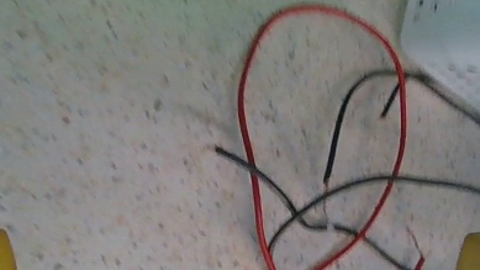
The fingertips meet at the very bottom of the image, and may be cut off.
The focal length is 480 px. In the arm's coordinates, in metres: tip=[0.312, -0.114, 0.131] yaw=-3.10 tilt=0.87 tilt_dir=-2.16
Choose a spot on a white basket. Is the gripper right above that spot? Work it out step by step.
White basket: at (478, 27)
Where the gripper would land: (64, 214)
Offset right in the picture: about 0.175 m
Offset up in the picture: about 0.088 m
Picture right, in the arm's axes = (cos(yaw), sin(yaw)) = (cos(-3.10), sin(-3.10)) = (-0.999, -0.042)
Picture up, in the arm's axes = (-sin(yaw), cos(yaw)) = (0.042, -0.999)
Move = offset right * picture right + offset up * picture up = 0.175 * (-0.999, -0.042) + 0.088 * (0.042, -0.999) = (-0.171, -0.095) m
New position = tip + move = (0.312, -0.114) + (-0.171, -0.095) = (0.141, -0.209) m
Length of the move = sqrt((-0.171)^2 + (-0.095)^2) = 0.196 m
Lined up (within 0.02 m)? 0.196 >= 0.02, so no
